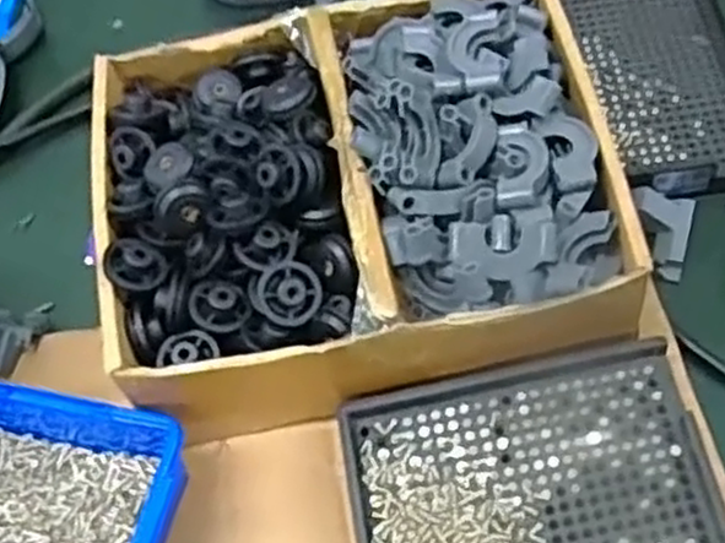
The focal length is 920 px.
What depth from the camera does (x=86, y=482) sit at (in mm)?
381

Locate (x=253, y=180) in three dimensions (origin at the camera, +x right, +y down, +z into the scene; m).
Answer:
(-0.042, -0.035, 0.365)

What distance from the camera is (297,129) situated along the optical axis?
1.231 ft

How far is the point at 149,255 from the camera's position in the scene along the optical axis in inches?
14.14

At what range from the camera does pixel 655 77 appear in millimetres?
452

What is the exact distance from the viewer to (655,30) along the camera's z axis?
1.528 feet

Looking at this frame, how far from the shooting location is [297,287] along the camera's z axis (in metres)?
0.349

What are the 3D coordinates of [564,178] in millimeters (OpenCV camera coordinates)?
(78, -36, 352)

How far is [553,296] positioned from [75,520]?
20.6cm

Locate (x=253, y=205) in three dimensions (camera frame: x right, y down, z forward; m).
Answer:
(-0.041, -0.025, 0.360)

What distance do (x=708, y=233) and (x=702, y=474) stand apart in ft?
0.414

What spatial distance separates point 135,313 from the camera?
0.361 m

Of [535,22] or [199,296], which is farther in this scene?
[535,22]

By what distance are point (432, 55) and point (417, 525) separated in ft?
0.628

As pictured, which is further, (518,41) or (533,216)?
(518,41)

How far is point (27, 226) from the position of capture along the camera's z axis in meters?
0.472

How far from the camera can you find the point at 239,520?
37.6 centimetres

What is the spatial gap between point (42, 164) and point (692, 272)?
12.96 inches

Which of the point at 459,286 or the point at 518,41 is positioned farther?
the point at 518,41
